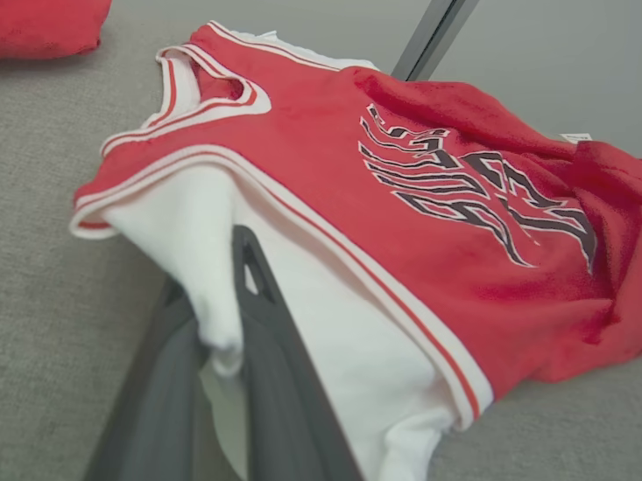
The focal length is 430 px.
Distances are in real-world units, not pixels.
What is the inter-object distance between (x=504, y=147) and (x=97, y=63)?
0.286m

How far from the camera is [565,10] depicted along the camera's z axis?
0.680m

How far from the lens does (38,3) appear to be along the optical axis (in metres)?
0.204

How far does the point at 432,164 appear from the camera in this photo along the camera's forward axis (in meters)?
0.282

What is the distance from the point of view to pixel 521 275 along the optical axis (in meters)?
0.229

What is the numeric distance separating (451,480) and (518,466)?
0.033 m

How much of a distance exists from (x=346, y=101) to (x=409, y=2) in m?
0.450

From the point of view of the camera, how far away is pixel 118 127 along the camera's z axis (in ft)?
0.705

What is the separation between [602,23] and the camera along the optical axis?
69.7 cm

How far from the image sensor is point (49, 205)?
166 mm

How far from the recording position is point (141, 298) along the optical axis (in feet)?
0.523

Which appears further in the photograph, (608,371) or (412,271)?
(608,371)

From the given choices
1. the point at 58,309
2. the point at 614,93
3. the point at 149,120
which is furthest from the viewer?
the point at 614,93

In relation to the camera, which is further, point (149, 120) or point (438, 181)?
point (438, 181)

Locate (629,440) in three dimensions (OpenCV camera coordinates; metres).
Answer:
(0.133, 0.087, 0.217)

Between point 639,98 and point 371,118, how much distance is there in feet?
2.329

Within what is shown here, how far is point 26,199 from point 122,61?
14.5 centimetres

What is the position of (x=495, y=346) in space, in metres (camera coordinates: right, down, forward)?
(0.068, 0.042, 0.192)

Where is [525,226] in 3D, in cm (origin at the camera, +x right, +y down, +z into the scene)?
(11.3, -0.9, 26.9)

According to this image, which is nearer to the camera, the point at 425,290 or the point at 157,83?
the point at 425,290

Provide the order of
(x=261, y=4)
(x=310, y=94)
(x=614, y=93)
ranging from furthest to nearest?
(x=614, y=93)
(x=261, y=4)
(x=310, y=94)

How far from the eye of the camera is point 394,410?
0.511 feet

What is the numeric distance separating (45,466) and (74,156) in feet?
0.444
